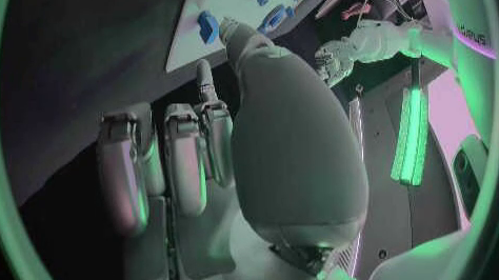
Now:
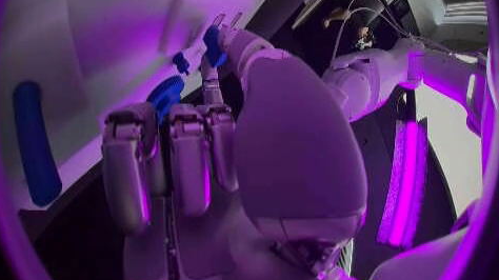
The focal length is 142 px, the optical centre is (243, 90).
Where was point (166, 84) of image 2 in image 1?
[281, 7]
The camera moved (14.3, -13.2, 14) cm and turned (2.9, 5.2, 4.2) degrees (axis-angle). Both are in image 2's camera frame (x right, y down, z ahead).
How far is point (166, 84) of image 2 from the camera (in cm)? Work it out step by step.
Same point in image 1: (281, 7)
Lens distortion: too large to triangulate
Estimated depth ≈ 16.2 cm
